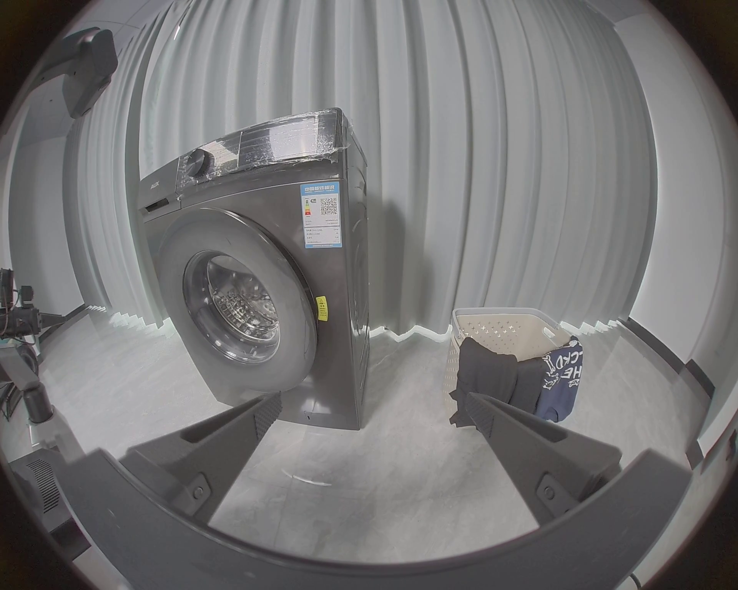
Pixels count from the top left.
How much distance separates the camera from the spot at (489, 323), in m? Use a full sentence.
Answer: The spot at (489, 323) is at a depth of 0.652 metres.
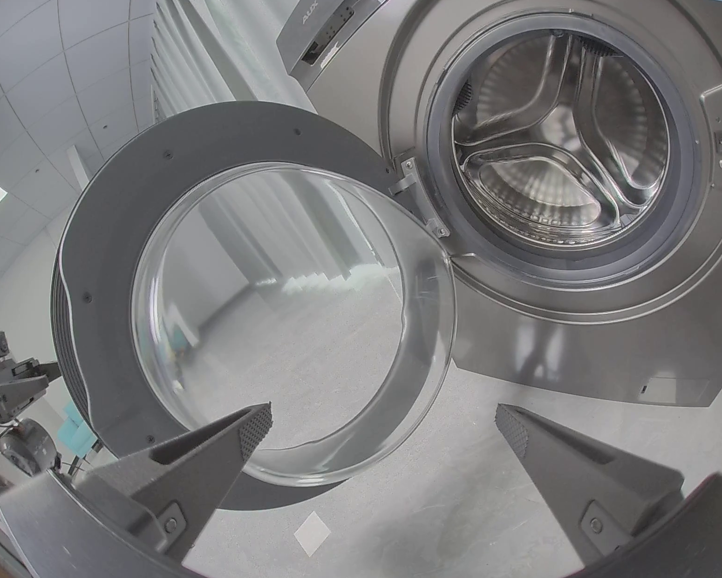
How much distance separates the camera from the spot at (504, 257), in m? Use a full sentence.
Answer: The spot at (504, 257) is at a depth of 0.301 metres.
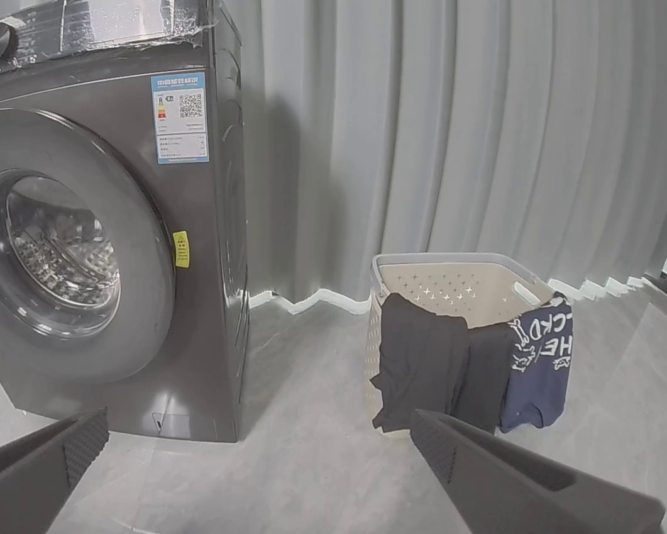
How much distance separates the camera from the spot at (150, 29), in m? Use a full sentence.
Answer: The spot at (150, 29) is at a depth of 0.276 metres.
